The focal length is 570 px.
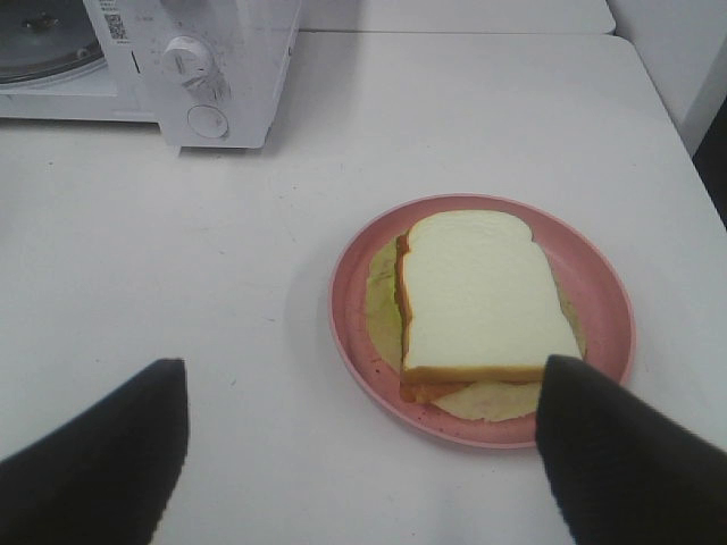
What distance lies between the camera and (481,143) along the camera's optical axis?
0.56 m

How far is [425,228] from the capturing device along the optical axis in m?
0.41

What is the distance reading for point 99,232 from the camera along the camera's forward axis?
19.08 inches

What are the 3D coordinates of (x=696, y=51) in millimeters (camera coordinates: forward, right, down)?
(549, 319, -191)

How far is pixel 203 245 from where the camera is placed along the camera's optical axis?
47.2 cm

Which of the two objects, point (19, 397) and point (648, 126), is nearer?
point (19, 397)

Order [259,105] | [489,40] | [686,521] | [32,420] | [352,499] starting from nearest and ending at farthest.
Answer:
[686,521] → [352,499] → [32,420] → [259,105] → [489,40]

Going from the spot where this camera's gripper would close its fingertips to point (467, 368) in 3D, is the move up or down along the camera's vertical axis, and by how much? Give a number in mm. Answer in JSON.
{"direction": "down", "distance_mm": 40}

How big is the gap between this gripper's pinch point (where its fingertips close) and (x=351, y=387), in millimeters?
275

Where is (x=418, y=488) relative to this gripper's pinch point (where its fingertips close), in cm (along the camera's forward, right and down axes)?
(22.4, 3.3, 11.2)

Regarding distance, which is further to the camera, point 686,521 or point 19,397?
point 19,397

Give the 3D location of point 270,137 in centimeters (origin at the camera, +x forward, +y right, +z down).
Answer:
(56.2, -9.2, -11.2)

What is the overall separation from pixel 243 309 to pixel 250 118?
175mm

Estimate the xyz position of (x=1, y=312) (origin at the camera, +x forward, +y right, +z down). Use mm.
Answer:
(433, -273, 47)

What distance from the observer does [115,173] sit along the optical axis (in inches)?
20.96

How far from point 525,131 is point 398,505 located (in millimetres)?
383

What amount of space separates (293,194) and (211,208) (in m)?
0.07

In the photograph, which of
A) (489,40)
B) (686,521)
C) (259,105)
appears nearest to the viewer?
(686,521)

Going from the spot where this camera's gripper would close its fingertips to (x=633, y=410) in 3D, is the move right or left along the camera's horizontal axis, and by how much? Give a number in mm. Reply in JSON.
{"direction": "right", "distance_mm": 44}

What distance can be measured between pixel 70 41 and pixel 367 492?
51.4cm

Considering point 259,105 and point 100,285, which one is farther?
point 259,105

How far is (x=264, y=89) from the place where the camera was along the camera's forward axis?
0.51 m

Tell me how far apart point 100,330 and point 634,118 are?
0.53 metres

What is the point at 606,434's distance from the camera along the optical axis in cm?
9.3

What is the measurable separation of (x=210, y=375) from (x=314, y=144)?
0.838 feet

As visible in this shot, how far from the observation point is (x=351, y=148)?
553 mm

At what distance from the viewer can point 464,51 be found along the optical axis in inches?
26.19
